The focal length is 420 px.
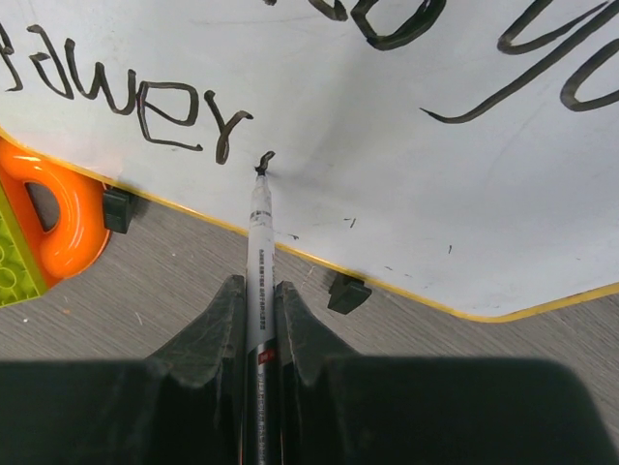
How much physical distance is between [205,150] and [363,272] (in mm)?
115

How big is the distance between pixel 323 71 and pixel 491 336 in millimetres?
231

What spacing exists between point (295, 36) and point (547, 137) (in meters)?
0.078

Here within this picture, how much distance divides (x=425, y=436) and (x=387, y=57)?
105mm

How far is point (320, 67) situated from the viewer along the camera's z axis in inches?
4.83

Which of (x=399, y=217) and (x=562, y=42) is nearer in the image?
(x=562, y=42)

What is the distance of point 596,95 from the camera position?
11.2 centimetres

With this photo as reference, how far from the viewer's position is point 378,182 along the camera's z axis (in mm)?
164

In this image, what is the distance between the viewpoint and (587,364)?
0.298 m

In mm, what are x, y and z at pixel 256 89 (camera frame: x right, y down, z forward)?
(-18, -47, 137)

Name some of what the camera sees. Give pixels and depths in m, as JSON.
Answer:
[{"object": "marker", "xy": [260, 223], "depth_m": 0.154}]

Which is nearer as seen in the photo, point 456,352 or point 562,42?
point 562,42

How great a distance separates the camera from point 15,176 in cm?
22.7

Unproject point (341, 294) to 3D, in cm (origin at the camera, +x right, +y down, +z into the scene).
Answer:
(1.8, 3.5, 23.8)

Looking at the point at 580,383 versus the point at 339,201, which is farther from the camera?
the point at 339,201

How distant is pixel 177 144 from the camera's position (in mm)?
174

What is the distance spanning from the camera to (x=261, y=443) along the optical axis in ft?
0.311

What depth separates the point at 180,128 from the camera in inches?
6.46
